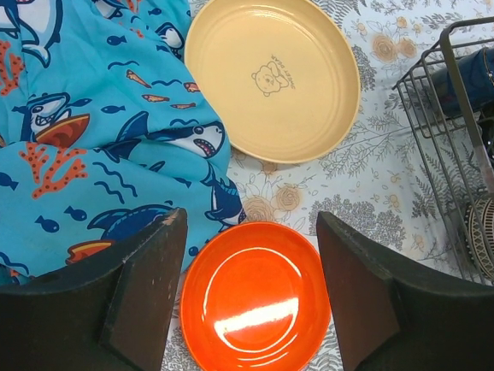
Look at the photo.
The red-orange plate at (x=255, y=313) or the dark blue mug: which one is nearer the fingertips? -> The red-orange plate is nearest.
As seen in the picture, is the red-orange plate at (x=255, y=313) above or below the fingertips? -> The red-orange plate at (x=255, y=313) appears below the fingertips in the picture.
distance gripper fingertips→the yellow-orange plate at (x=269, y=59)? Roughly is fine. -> 271mm away.
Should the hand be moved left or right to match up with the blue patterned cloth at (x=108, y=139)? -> left
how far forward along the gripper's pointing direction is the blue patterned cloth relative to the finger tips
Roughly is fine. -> Close to 103mm.
